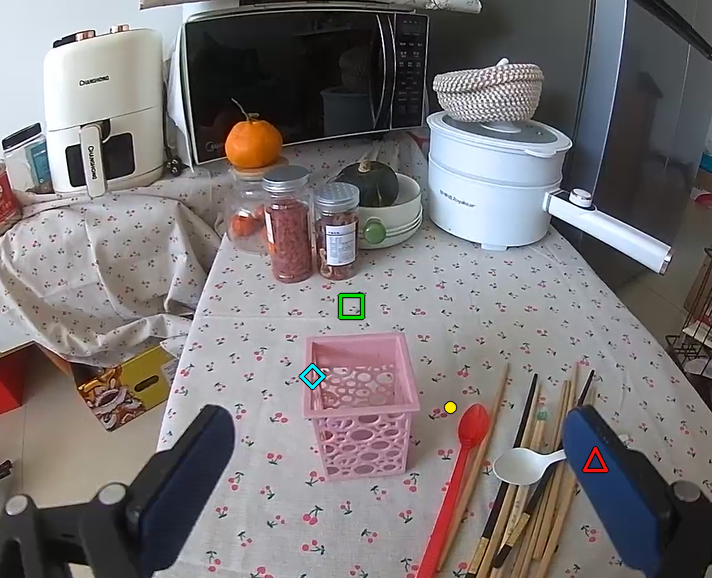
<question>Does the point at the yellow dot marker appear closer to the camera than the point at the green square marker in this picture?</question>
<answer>Yes</answer>
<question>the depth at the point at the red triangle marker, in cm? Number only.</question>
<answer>8.0</answer>
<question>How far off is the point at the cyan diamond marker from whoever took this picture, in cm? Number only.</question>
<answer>27.1</answer>
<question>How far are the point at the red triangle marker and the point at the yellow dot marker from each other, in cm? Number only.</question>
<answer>28.8</answer>
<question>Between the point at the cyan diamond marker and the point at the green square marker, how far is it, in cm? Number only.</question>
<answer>22.1</answer>
